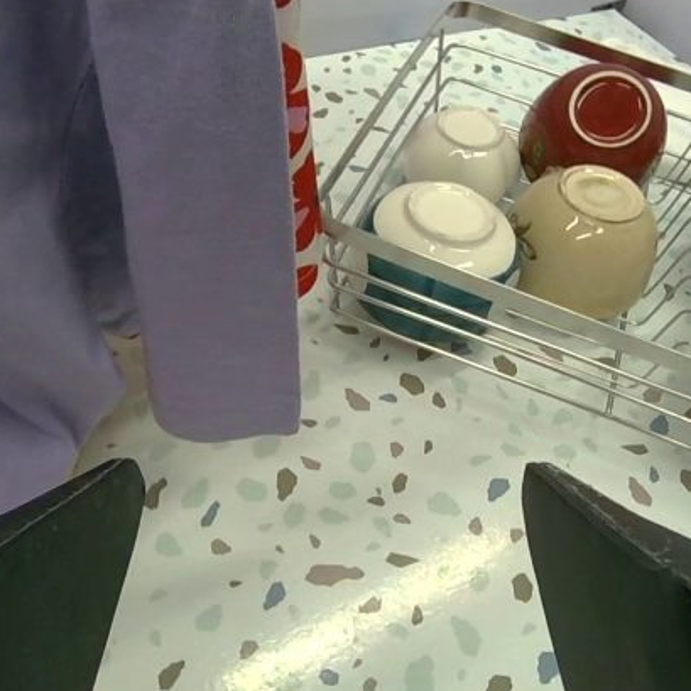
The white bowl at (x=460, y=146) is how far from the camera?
Roughly 0.503 m
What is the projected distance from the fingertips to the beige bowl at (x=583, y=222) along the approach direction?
Roughly 0.278 m
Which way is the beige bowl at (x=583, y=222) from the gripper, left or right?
Right
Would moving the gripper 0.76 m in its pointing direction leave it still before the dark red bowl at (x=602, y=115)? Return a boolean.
False
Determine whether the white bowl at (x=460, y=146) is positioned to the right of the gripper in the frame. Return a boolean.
True
